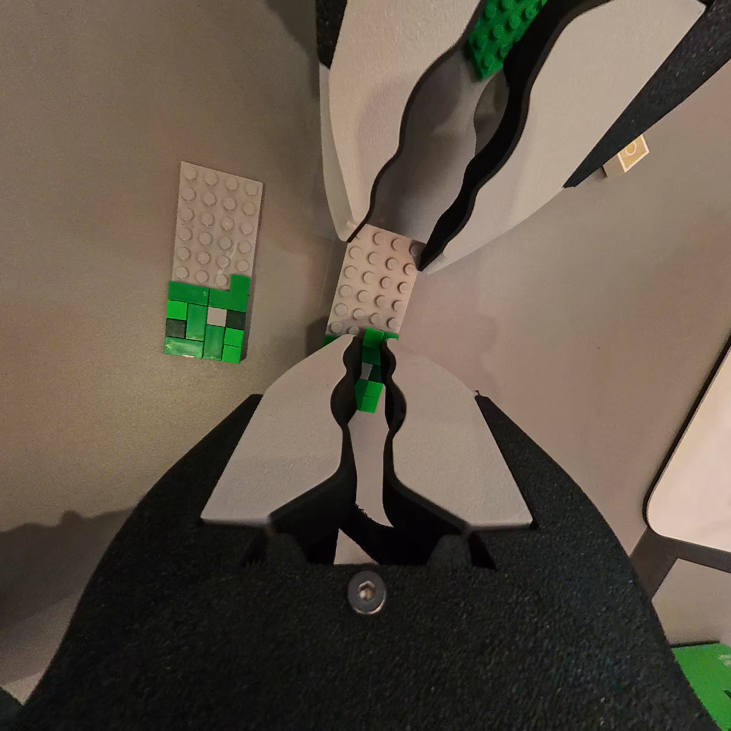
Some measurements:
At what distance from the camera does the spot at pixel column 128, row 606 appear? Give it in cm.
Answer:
5.1 cm.
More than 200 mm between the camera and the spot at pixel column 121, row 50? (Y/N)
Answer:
N.
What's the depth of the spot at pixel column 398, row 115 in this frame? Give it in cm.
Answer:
8.8 cm.
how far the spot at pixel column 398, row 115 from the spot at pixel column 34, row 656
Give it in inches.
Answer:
11.7 in.
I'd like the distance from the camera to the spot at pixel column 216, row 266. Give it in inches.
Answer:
5.8 in.
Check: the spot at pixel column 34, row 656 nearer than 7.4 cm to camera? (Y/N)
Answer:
N.
